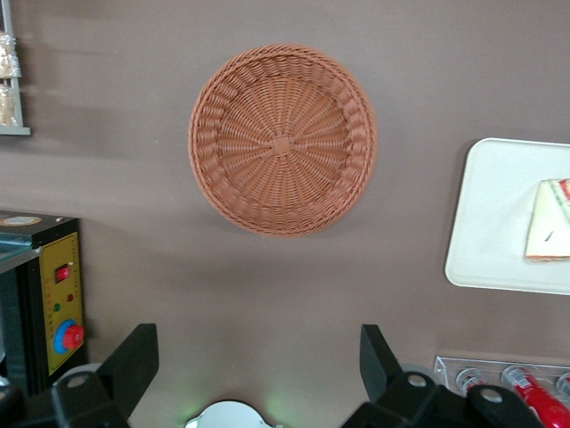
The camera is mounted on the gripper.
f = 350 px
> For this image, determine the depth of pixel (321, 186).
23.3 in
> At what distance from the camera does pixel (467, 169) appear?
23.1 in
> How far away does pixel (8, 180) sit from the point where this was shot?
24.3 in
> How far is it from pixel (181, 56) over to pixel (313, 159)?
10.8 in
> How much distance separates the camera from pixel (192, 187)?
24.1 in
